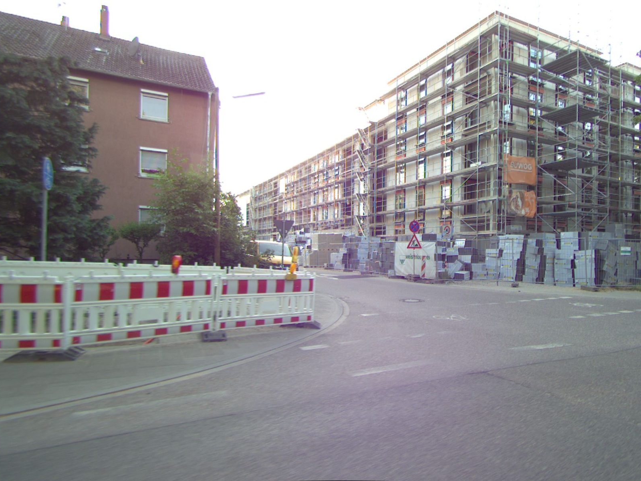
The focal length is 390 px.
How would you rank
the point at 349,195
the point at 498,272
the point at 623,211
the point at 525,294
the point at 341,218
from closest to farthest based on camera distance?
the point at 525,294 → the point at 498,272 → the point at 623,211 → the point at 349,195 → the point at 341,218

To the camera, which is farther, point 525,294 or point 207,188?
point 207,188

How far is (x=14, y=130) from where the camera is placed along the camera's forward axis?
10.8 metres

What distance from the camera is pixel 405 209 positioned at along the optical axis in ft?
108

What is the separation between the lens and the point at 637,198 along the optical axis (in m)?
31.5

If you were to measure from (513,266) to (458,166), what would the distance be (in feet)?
31.1

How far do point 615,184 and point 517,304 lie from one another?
27.4 m

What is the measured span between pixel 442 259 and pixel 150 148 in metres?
15.4

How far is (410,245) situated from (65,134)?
14.5m

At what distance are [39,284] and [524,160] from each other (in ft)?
84.3

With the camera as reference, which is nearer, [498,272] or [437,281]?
[437,281]

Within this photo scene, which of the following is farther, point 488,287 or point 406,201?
point 406,201

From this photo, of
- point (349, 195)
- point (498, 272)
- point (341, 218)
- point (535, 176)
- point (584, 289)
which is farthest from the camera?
point (341, 218)

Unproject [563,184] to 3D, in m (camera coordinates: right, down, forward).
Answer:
(17.59, -3.91, 27.52)

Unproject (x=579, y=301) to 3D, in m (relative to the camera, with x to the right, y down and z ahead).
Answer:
(7.78, 1.77, 11.39)

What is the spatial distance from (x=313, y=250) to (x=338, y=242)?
8.39 feet

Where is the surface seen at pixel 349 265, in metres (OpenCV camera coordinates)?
(2.12, 1.76, 28.03)

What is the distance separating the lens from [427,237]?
2286 cm

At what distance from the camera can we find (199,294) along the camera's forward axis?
274 inches

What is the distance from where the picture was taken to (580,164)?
24.5 metres

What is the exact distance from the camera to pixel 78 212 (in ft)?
37.2

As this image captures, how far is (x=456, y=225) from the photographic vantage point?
27461 mm

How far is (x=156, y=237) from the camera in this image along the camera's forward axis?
16.4 meters
